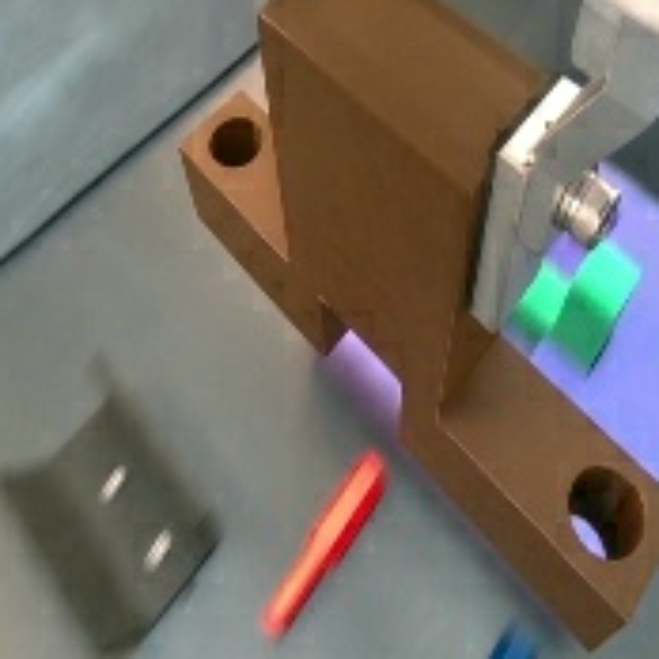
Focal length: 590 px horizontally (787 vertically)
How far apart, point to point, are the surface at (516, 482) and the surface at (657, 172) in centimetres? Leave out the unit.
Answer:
43.4
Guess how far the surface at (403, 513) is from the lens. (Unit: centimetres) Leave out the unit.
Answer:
40.7
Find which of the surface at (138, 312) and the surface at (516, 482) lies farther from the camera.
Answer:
surface at (138, 312)
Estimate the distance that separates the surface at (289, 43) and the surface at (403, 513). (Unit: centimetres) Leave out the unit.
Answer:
31.8
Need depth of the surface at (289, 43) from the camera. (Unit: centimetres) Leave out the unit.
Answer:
12.9
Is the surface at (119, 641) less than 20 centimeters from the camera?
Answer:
No.
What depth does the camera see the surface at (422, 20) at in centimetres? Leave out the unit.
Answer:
12.5
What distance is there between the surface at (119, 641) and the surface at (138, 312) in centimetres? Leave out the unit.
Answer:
19.2
